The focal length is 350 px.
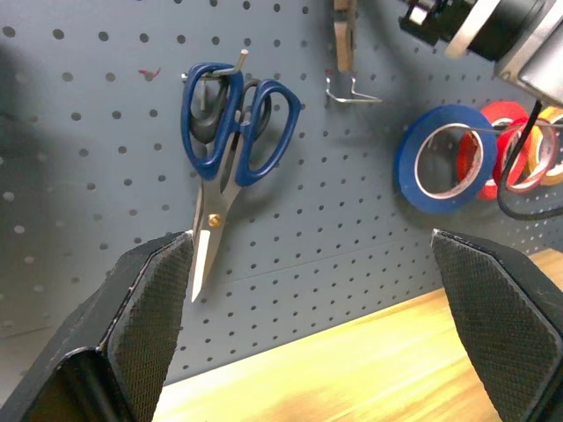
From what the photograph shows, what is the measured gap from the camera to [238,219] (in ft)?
1.008

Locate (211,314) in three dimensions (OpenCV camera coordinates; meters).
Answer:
(-0.067, 0.098, 0.334)

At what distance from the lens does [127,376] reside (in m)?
0.064

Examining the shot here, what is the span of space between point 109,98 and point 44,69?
0.039 metres

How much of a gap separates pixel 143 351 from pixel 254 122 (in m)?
0.195

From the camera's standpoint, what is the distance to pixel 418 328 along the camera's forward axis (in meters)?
0.407

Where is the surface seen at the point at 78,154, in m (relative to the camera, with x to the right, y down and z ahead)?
(-0.140, -0.040, 0.238)

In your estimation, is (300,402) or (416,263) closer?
(300,402)

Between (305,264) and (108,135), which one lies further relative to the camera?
(305,264)

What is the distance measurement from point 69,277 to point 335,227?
0.792 ft

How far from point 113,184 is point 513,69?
28.2 centimetres

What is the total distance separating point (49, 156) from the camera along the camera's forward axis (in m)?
0.231

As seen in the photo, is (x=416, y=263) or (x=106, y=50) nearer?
(x=106, y=50)

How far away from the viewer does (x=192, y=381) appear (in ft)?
1.100

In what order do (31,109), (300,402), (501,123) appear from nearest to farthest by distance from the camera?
(31,109) → (300,402) → (501,123)

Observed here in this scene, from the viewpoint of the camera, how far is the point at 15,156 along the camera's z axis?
0.223 metres

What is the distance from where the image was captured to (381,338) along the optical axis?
1.283ft

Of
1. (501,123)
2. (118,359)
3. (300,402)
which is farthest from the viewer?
(501,123)

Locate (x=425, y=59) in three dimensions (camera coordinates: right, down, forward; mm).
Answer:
(138, -147, 328)

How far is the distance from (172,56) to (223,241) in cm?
15.4

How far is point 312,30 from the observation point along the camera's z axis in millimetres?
274

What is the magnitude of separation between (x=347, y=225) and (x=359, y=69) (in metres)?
0.153

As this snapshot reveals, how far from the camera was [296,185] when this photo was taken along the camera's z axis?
320mm
